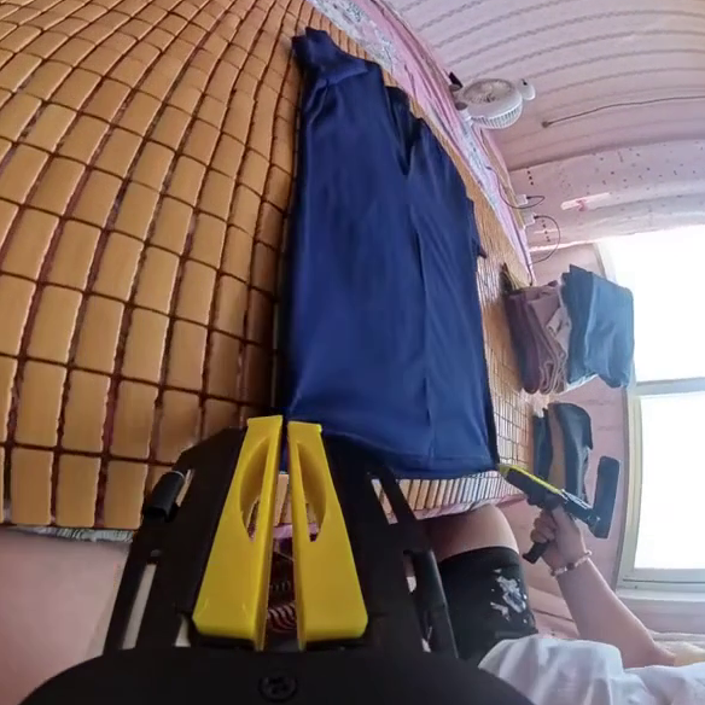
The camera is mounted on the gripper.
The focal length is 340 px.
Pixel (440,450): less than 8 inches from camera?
No
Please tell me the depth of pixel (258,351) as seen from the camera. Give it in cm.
Roughly 19.9 centimetres
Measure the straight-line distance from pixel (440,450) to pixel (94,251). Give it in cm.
Roughly 33.4 centimetres
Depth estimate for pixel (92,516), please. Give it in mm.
Roughly 111 millimetres
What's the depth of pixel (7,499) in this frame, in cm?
Roughly 8.3 centimetres
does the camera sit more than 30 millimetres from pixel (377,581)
Yes
